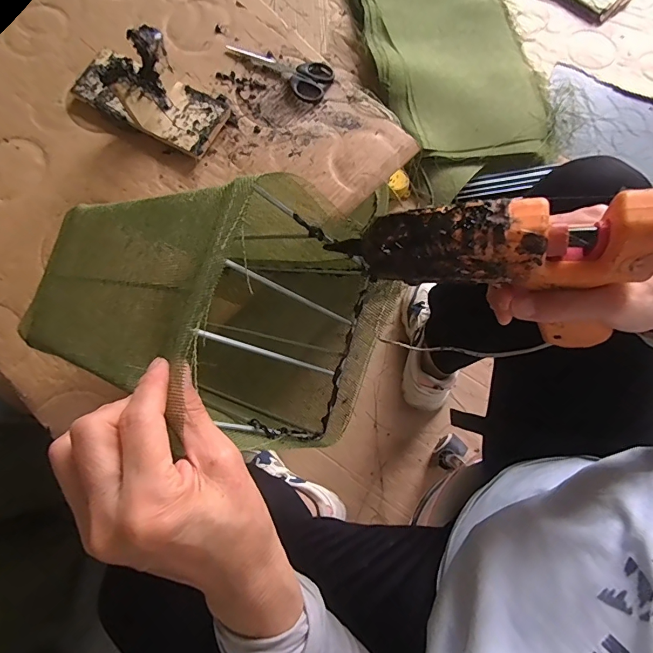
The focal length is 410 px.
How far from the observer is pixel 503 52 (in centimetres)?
95.3

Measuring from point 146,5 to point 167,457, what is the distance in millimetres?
689

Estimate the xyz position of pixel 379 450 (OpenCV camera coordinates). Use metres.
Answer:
(0.099, 0.231, 0.767)

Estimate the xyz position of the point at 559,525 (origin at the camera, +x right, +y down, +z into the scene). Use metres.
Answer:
(0.160, 0.137, 0.283)

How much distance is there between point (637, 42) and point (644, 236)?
3.983 feet

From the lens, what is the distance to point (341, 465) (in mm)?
757

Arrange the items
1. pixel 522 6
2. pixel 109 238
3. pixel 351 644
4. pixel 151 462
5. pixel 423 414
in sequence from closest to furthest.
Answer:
pixel 151 462, pixel 351 644, pixel 109 238, pixel 423 414, pixel 522 6

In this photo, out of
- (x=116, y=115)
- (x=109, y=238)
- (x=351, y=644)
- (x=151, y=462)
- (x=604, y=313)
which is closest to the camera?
(x=151, y=462)

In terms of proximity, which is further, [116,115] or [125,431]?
[116,115]

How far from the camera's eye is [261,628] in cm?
21.7

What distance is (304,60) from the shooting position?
57.4 cm

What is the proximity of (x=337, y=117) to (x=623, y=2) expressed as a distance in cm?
101.0

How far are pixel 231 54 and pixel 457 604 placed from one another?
2.222 feet

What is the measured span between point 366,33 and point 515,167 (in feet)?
1.56

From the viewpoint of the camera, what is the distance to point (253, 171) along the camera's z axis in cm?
53.4

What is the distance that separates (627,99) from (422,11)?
20.66 inches

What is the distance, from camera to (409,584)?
1.358ft

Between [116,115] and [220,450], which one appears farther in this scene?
[116,115]

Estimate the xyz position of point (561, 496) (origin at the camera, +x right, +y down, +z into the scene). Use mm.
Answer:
(178, 129, 312)

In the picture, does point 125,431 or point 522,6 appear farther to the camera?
point 522,6

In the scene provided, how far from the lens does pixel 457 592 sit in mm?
299

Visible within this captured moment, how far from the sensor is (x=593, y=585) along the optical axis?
243 millimetres

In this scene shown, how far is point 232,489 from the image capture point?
0.654 ft
